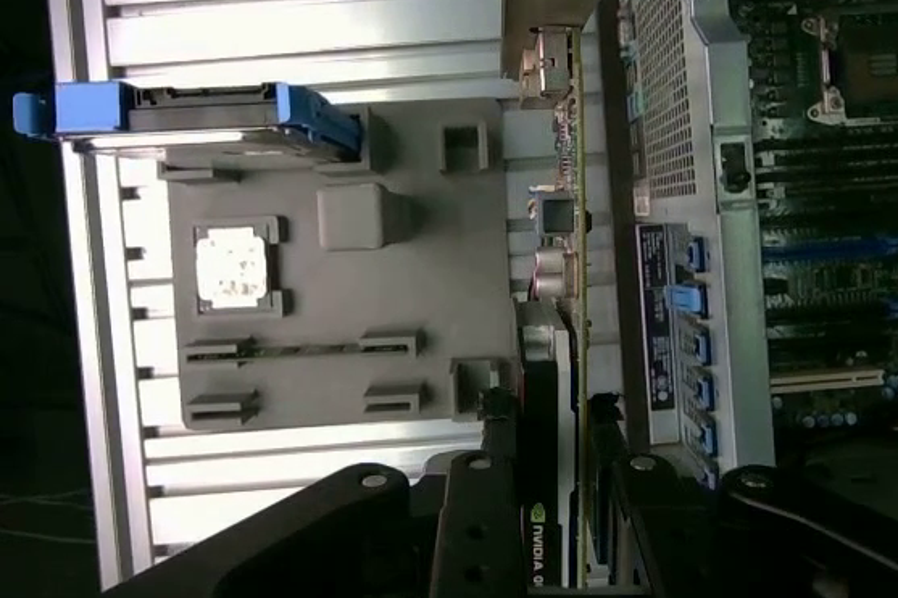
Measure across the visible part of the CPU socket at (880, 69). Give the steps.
Physical size ≈ 7.3 cm
Opposite edges: (876, 6), (884, 120)
Size in the image = √((884 − 876)² + (120 − 6)²) = 114 px
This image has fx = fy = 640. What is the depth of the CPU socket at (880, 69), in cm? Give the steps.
Depth = focal length × physical size ÷ size in the image = 640 × 7.3 ÷ 114 = 41.0 cm
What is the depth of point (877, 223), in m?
0.403
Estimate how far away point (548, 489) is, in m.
0.139
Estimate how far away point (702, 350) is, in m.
0.277
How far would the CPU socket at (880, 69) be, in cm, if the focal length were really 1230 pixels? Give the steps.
Depth = focal length × physical size ÷ size in the image = 1230 × 7.3 ÷ 114 = 78.8 cm
